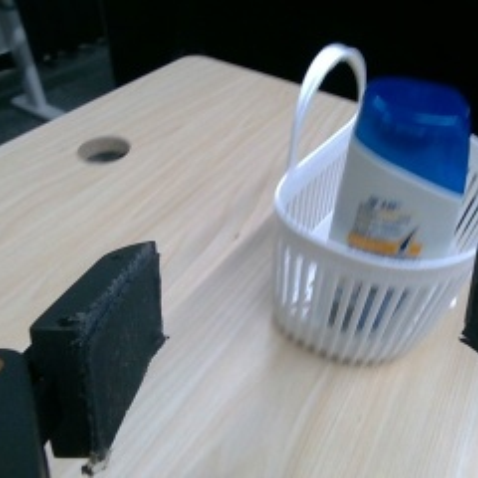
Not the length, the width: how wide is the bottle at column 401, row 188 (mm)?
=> 50 mm
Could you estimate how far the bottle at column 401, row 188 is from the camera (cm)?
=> 18.0 cm
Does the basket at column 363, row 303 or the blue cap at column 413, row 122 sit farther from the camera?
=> The basket
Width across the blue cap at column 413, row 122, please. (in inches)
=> 1.7 in
